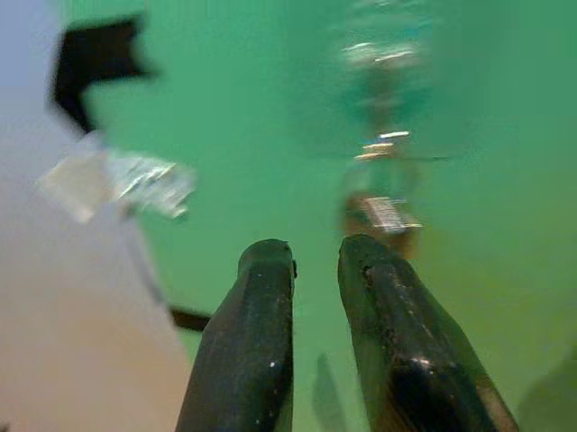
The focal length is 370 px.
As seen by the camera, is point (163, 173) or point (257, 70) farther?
point (163, 173)

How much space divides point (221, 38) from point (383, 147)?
0.057 meters

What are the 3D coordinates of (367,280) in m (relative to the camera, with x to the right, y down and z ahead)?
(0.016, 0.014, 0.072)

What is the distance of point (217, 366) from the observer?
57mm

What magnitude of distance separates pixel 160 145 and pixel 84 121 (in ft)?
0.100

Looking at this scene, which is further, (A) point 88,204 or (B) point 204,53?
(A) point 88,204

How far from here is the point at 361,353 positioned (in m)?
0.071

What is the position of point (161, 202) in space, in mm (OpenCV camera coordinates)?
(-49, -3, 143)

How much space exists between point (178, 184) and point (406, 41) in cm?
9.0

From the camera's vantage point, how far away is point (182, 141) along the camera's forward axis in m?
0.127

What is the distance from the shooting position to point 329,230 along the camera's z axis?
12.3cm

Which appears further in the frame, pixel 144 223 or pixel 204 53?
pixel 144 223

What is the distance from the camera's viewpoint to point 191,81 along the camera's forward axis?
0.115 meters

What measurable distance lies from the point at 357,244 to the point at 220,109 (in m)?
0.063

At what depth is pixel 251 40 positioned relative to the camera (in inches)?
4.09

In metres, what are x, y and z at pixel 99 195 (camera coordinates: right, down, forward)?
(-0.076, -0.006, 0.147)

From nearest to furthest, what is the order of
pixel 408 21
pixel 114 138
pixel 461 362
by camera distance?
pixel 461 362, pixel 408 21, pixel 114 138

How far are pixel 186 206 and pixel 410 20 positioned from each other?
0.098 metres

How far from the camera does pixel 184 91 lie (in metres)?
0.117

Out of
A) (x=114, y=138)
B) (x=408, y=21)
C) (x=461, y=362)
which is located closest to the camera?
(x=461, y=362)

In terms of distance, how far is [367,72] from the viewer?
0.099 m

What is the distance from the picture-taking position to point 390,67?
0.097 meters

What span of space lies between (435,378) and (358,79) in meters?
0.077
